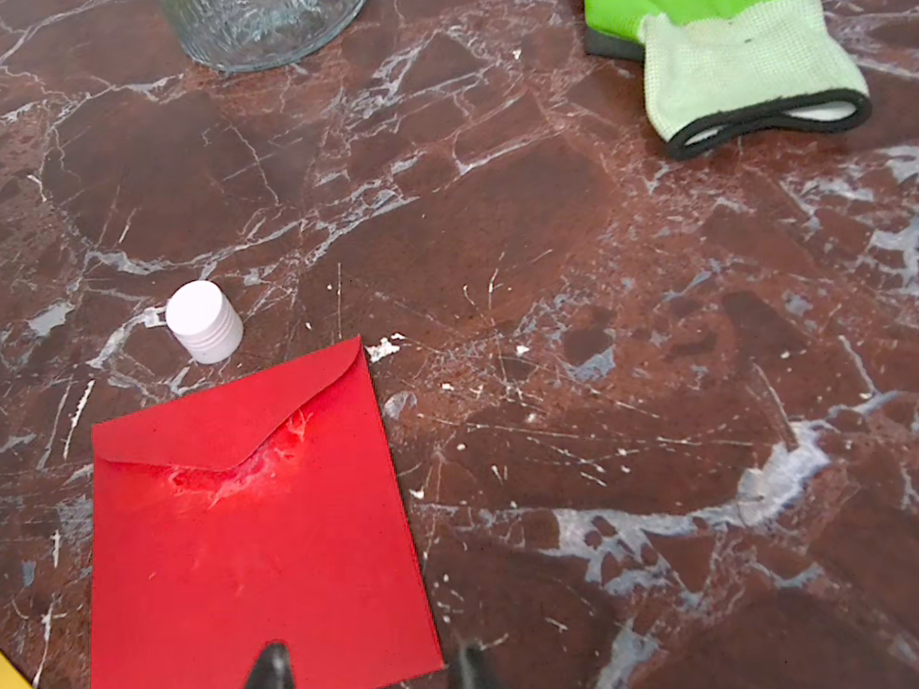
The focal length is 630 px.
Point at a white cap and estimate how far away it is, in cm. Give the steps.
Pixel: (202, 319)
Endpoints: (180, 289), (229, 355)
Span in the image = sqrt((229 - 180)**2 + (355 - 289)**2) = 82 px
Real span ~ 3.1 cm
Distance from the camera = focal length * real span / span in the image = 630 * 3.1 / 82 = 23.8 cm
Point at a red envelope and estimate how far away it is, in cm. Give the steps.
Pixel: (252, 534)
Endpoints: (92, 599), (402, 502)
Span in the image = sqrt((402 - 92)**2 + (599 - 502)**2) = 325 px
Real span ~ 10.9 cm
Distance from the camera = focal length * real span / span in the image = 630 * 10.9 / 325 = 21.1 cm
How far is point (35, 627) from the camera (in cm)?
21.5
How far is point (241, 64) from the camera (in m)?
0.35
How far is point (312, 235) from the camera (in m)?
0.28
